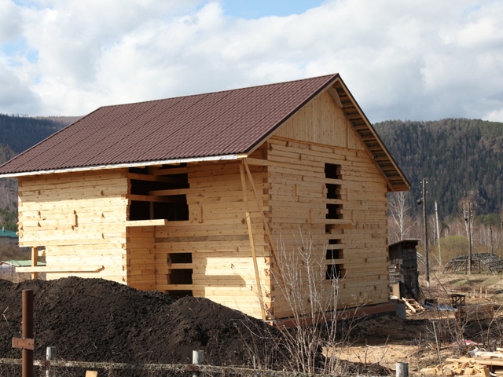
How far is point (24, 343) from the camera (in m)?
8.844
